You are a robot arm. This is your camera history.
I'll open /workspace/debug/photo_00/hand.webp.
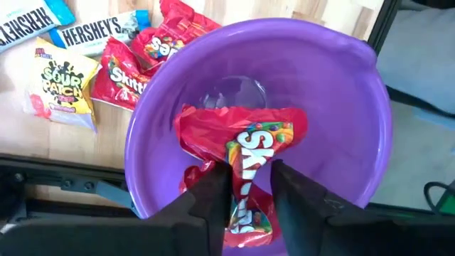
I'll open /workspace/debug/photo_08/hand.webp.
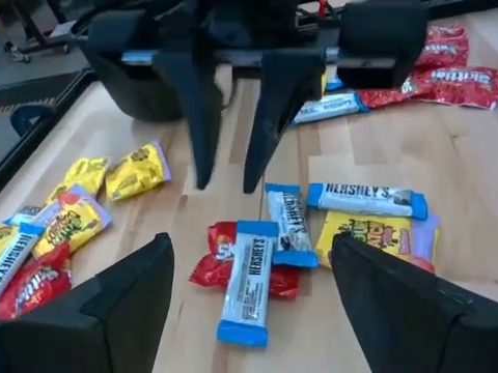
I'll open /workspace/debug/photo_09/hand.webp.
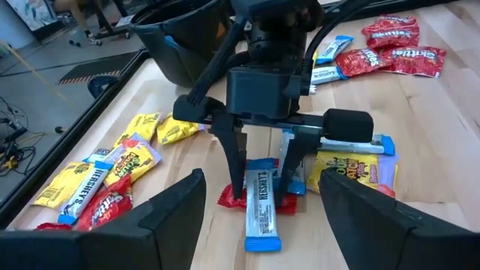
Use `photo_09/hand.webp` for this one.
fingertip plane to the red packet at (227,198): 12.9 cm
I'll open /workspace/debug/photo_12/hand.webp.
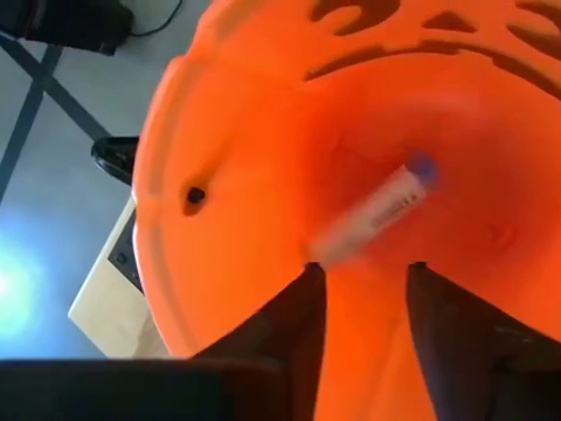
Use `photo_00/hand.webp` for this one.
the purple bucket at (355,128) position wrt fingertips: right 7.9 cm; up 0.1 cm; forward 5.8 cm
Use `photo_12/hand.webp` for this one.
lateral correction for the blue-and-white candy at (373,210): right
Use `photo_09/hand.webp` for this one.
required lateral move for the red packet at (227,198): left
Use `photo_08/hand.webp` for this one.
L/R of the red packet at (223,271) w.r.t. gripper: left
